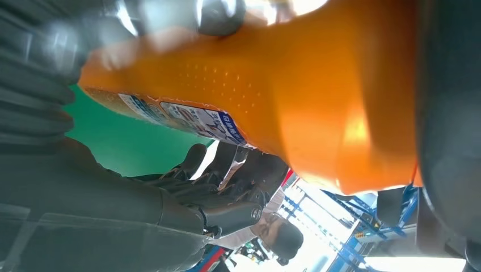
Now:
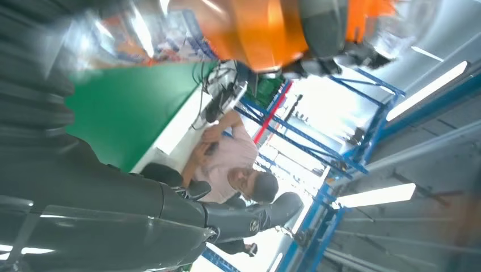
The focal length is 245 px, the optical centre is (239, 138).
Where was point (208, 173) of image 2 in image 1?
hidden
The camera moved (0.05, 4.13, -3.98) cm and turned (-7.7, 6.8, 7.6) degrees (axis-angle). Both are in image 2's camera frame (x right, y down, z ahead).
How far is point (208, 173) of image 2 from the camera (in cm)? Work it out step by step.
Same point in image 1: hidden, so can't triangulate
Depth ≈ 140.8 cm
